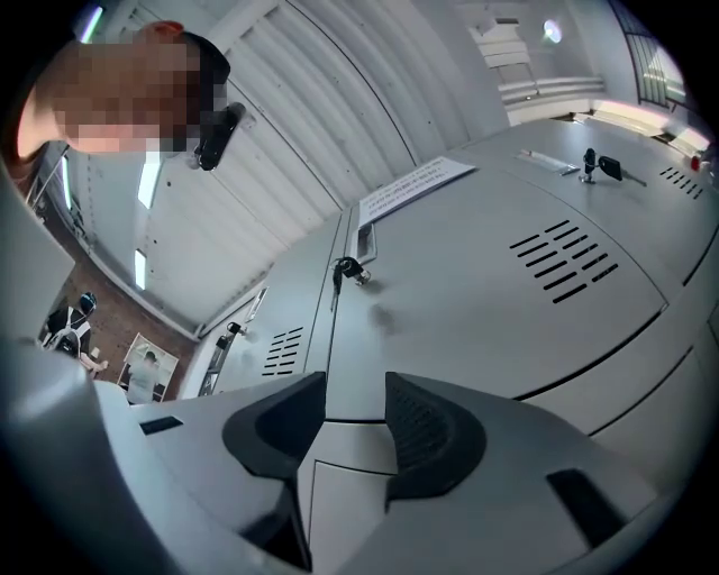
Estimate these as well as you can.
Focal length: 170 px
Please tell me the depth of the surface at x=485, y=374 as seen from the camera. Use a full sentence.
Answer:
The depth of the surface at x=485, y=374 is 7.6 centimeters.
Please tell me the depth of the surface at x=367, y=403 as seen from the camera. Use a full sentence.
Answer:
The depth of the surface at x=367, y=403 is 10.4 centimeters.
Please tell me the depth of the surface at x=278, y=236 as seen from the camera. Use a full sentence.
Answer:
The depth of the surface at x=278, y=236 is 165.5 centimeters.
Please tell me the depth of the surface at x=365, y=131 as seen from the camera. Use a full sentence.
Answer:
The depth of the surface at x=365, y=131 is 100.0 centimeters.
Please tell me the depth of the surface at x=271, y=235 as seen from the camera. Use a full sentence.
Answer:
The depth of the surface at x=271, y=235 is 164.5 centimeters.
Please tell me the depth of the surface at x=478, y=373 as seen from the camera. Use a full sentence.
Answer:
The depth of the surface at x=478, y=373 is 7.9 centimeters.
